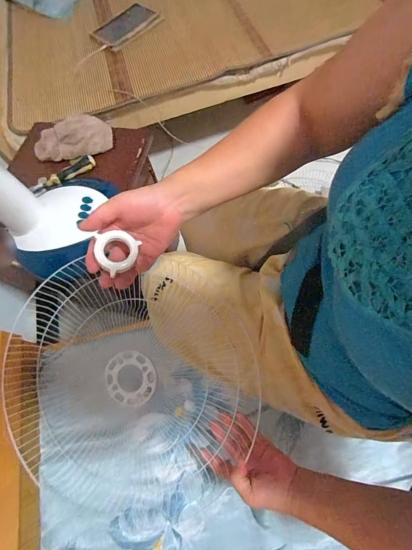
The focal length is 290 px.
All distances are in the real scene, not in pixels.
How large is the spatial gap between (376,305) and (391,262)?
3.6cm

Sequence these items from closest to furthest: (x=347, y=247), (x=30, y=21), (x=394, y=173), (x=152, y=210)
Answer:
(x=394, y=173) → (x=347, y=247) → (x=152, y=210) → (x=30, y=21)

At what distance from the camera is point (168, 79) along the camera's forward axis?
2.926 ft

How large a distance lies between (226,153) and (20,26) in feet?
4.286

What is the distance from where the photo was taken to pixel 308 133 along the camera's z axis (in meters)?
0.344

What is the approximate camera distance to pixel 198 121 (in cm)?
110.4

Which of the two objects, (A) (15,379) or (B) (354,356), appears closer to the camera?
(B) (354,356)

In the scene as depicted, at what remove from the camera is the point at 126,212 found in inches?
12.77

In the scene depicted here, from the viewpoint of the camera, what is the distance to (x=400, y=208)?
228 mm

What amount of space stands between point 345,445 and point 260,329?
0.886 ft

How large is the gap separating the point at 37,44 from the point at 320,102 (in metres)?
1.317

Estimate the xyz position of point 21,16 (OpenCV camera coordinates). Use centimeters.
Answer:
(-70.0, -97.9, 108.6)

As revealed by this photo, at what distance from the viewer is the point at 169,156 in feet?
4.089

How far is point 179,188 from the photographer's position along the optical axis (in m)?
0.333

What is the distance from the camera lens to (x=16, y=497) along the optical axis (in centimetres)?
48.1

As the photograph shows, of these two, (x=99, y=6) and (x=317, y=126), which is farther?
(x=99, y=6)

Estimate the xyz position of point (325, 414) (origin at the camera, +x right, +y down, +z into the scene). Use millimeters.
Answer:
(178, 208, 425)

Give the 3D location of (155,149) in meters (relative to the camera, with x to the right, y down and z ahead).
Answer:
(-0.217, -0.541, 1.235)

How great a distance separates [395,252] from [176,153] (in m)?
1.193

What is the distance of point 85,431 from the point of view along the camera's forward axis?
0.533 metres

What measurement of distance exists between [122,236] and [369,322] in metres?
0.269

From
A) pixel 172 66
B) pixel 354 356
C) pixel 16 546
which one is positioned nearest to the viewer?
pixel 354 356

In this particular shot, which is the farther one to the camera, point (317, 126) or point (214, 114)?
point (214, 114)
